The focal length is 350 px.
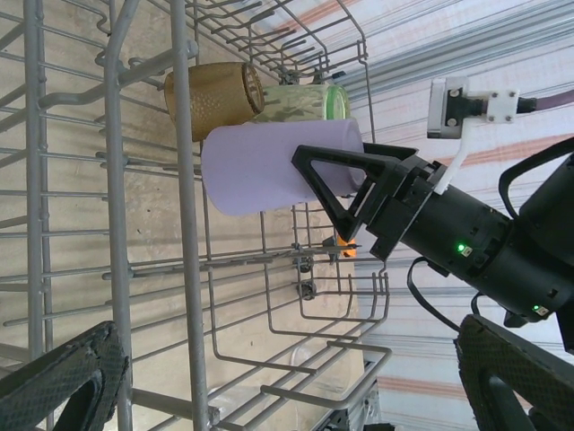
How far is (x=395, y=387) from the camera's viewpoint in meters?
0.871

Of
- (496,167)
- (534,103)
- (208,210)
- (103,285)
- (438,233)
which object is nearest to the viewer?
(534,103)

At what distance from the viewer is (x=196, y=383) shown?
103 mm

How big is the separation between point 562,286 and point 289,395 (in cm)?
20.7

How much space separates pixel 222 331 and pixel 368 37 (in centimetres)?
67.1

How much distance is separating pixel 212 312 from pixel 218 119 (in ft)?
0.721

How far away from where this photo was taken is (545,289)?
22.2 cm

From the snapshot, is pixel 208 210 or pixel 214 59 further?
pixel 214 59

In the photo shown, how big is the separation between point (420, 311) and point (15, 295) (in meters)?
0.810

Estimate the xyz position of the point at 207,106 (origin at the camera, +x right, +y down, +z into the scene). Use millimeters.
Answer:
(-71, -100, 326)

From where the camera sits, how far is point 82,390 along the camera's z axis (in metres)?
0.083

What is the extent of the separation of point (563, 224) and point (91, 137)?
1.219 ft

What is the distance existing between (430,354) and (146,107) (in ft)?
2.663

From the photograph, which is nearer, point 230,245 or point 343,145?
point 343,145

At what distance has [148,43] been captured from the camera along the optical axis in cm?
40.1

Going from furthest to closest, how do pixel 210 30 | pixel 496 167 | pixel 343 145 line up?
pixel 496 167
pixel 210 30
pixel 343 145

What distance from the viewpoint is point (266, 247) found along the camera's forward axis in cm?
55.3

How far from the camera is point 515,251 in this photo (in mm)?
226

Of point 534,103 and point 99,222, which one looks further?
point 99,222

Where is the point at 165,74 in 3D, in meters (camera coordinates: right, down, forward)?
(-0.140, -0.164, 0.412)

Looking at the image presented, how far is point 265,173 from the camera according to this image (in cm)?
29.0

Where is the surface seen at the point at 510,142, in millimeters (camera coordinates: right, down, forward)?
(497, -155, 756)

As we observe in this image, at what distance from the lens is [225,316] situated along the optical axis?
453 millimetres
